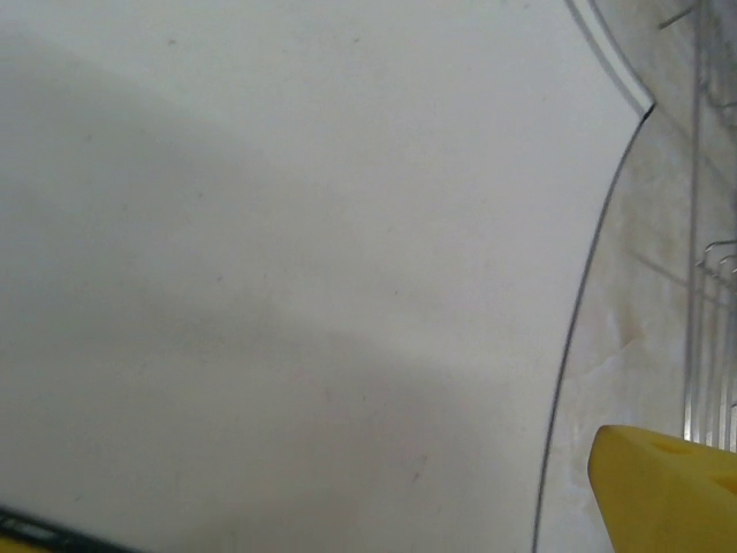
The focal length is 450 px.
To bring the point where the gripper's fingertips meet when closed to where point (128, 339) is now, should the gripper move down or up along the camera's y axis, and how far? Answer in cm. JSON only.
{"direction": "up", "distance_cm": 2.1}

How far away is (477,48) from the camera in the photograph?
0.18m

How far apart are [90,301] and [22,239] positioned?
0.67 inches

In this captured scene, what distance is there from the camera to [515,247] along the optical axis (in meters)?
0.19

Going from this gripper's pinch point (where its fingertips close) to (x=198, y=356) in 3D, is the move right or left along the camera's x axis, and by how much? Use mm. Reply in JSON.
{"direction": "left", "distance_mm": 40}

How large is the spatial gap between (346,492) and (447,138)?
0.408 feet

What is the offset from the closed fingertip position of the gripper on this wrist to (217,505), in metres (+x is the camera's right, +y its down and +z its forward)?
(-0.036, 0.021, 0.017)

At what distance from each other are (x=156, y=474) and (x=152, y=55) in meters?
0.10

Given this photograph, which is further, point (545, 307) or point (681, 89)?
point (681, 89)

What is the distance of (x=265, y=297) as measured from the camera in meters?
0.12

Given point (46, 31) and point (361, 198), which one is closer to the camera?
point (46, 31)

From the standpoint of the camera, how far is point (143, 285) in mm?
101

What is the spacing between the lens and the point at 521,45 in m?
0.20

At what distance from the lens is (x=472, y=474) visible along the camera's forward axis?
0.17 meters

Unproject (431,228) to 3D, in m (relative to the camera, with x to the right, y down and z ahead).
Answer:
(0.025, -0.018, 0.159)

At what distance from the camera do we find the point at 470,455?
6.68 inches

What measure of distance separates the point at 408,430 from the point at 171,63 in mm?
125

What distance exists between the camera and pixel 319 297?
0.13m

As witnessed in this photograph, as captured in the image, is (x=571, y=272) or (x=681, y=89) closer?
(x=571, y=272)

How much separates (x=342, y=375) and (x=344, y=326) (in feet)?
0.05

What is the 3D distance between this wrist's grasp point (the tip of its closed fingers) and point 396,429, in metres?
0.06

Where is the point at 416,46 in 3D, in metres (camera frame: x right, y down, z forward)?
(0.019, -0.082, 0.157)

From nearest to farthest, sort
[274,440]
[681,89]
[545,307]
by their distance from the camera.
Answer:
[274,440] < [545,307] < [681,89]

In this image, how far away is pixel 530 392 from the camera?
19.5 centimetres

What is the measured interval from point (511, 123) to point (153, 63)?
5.63 inches

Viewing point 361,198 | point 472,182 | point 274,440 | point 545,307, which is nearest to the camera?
point 274,440

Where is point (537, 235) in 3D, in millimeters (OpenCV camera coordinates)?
(79, -20, 201)
